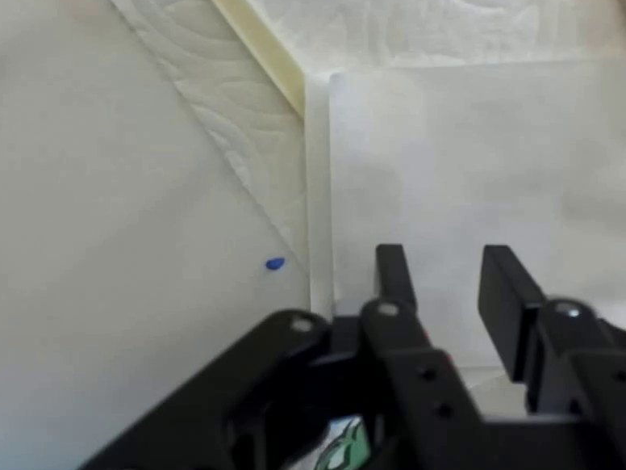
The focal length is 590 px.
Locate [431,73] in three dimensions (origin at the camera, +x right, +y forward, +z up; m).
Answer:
(0.037, 0.184, 0.051)

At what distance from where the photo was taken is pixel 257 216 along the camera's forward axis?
20.8cm

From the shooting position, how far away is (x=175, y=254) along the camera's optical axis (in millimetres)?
215

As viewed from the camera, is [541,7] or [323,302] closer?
[541,7]

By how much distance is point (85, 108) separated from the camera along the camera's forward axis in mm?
188

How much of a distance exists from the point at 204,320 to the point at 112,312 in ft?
0.112

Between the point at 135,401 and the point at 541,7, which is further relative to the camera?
the point at 135,401

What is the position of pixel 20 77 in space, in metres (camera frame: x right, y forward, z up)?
(-0.089, 0.183, 0.048)

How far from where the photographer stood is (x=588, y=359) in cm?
10.0

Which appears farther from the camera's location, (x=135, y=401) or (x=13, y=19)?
(x=135, y=401)

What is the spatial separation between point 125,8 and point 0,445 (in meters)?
0.194

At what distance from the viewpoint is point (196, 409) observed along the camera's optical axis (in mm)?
96

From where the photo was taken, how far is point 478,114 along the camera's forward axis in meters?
0.192

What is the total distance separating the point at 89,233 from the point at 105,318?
0.037 m

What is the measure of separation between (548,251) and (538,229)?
1.1 centimetres

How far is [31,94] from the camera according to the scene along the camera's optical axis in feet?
0.608

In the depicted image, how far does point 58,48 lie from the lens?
17.9 centimetres

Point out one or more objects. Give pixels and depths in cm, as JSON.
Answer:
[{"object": "cup", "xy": [341, 459], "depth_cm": 19.7}, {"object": "folded white sheet", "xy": [525, 148], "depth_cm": 19.8}]
